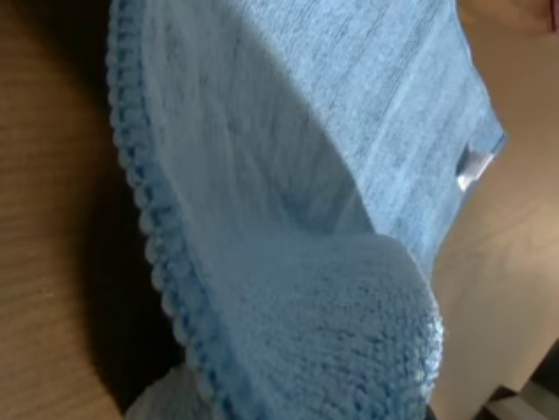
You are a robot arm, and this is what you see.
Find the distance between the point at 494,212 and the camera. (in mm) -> 448
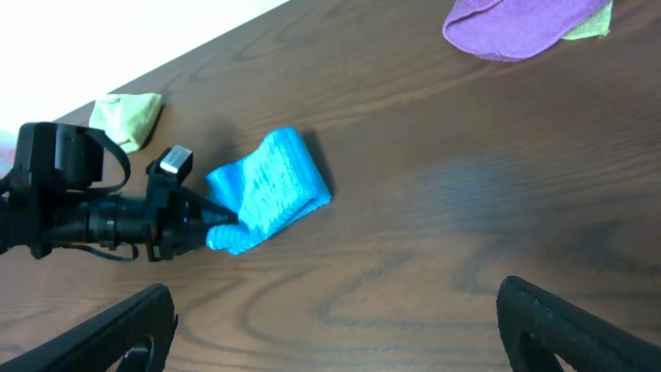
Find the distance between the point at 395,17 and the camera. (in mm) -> 480
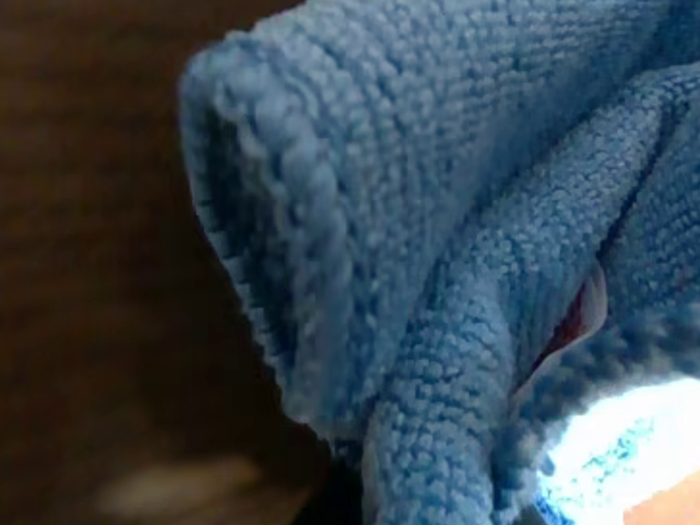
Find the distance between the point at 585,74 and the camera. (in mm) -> 89
